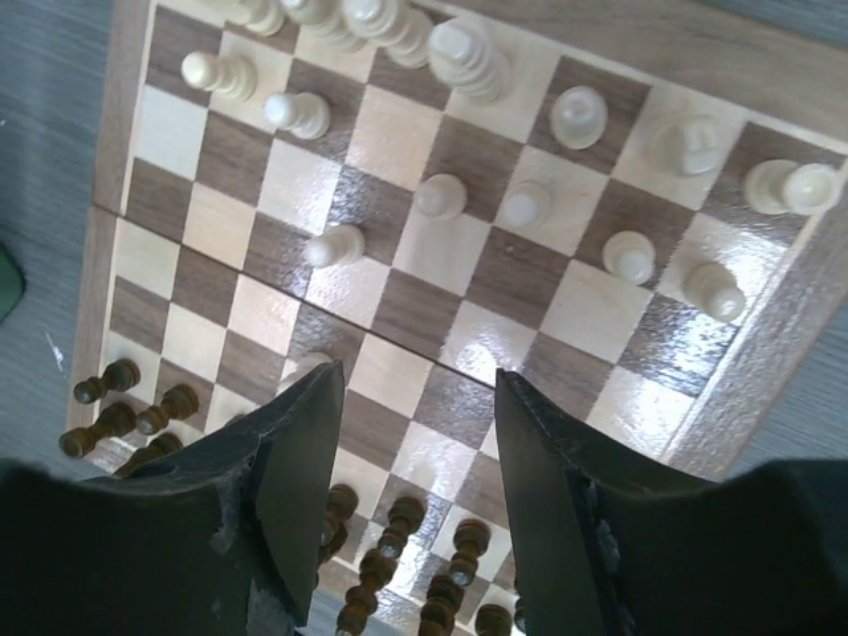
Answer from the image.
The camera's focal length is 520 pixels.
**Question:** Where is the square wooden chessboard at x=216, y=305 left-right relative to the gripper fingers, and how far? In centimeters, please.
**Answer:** 9.0 cm left, roughly.

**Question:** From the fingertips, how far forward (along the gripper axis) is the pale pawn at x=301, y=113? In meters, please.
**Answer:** Roughly 0.083 m.

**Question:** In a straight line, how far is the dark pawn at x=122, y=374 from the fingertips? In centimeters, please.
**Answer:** Around 17.1 cm, I'd say.

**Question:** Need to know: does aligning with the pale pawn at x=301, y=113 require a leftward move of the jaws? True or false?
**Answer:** True.

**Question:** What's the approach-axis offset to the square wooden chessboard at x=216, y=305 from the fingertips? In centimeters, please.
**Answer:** About 6.8 cm along the axis.

